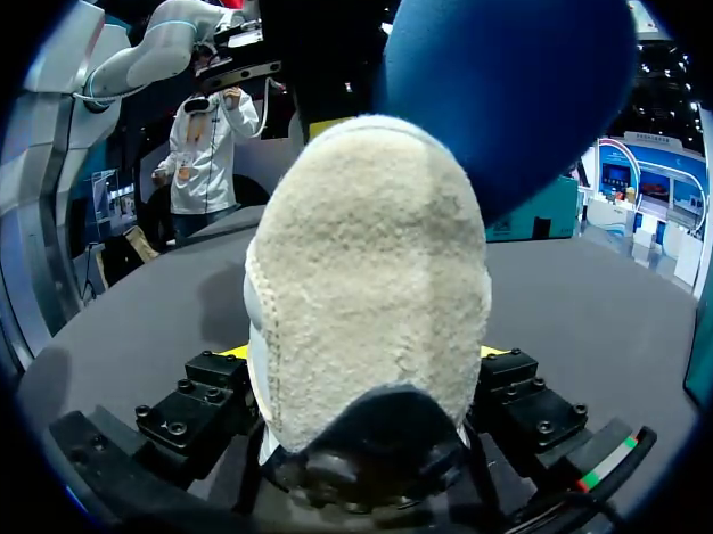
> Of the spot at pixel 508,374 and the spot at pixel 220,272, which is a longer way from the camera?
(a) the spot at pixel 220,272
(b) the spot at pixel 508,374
a
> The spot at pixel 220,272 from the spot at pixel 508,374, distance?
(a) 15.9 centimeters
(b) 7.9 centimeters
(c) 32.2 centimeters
c
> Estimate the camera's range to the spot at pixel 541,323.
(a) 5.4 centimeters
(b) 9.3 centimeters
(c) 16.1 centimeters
c
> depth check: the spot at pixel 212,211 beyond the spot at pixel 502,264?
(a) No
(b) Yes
b
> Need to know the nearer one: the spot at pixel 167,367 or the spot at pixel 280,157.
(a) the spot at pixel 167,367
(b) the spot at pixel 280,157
a
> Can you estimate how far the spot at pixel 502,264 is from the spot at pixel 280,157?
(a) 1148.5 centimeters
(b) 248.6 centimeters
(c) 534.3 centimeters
b
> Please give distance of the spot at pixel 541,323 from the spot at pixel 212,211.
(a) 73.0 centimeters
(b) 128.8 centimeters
b
